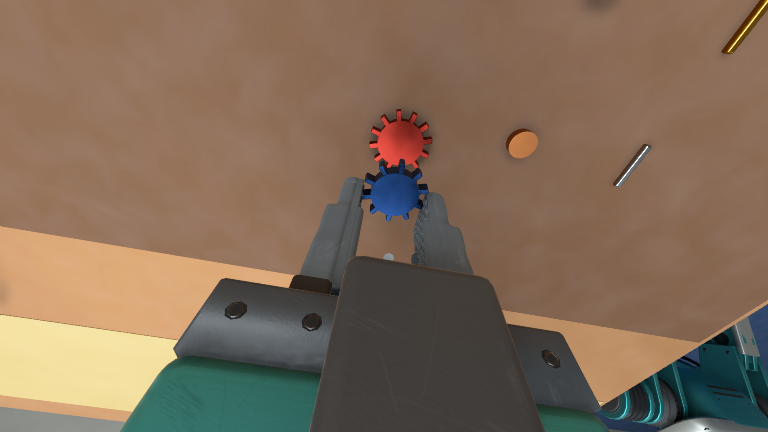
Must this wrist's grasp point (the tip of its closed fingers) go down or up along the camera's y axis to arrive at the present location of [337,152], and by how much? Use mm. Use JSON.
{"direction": "up", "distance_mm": 44}

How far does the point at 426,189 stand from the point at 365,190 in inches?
1.29

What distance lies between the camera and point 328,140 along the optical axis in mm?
211

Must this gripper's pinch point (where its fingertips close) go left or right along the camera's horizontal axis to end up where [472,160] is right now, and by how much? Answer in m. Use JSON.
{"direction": "right", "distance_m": 0.066}

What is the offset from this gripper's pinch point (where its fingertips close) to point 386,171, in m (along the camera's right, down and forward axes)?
(-0.002, -0.016, -0.021)

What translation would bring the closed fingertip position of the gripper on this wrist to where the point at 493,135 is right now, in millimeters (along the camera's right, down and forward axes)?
(77, -54, 45)

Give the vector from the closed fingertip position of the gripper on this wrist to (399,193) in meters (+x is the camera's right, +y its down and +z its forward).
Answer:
(0.004, -0.006, -0.015)

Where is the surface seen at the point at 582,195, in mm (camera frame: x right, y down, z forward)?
(165, -17, 228)

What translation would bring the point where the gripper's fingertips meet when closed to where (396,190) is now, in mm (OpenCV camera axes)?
(3, -7, -16)

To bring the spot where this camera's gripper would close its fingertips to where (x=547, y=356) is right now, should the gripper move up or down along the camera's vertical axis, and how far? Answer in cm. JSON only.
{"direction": "down", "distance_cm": 4.2}

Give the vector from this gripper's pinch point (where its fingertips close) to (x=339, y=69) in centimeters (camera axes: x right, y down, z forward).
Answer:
(-3.3, -9.1, 2.4)

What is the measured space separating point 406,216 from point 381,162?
3.3cm

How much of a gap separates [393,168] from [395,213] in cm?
2.5

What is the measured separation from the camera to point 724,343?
0.58 metres

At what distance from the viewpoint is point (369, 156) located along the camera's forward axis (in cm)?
21.7

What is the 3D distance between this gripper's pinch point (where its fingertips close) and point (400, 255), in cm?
12.8

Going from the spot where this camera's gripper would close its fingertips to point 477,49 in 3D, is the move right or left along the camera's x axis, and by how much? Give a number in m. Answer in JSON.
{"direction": "right", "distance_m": 0.055}

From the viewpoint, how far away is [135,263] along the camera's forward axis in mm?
304

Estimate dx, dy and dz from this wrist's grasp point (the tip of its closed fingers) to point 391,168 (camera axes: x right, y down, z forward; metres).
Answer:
(0.000, -0.019, -0.016)

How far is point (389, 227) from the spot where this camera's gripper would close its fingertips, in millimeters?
101
